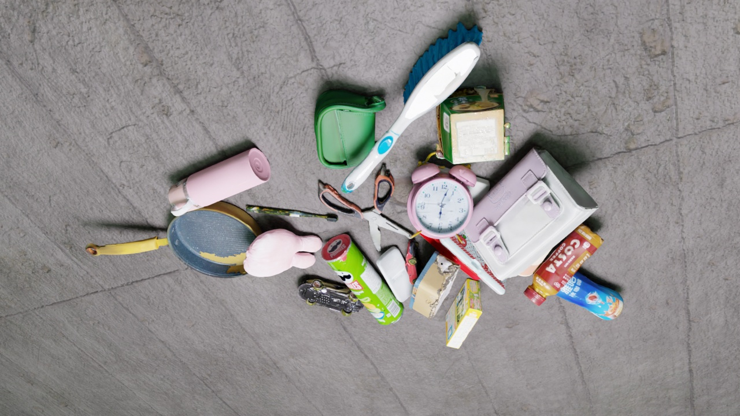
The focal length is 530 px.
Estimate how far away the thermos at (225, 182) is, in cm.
98.0
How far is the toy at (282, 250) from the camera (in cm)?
108.4
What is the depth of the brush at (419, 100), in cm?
83.1
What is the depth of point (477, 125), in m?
0.775
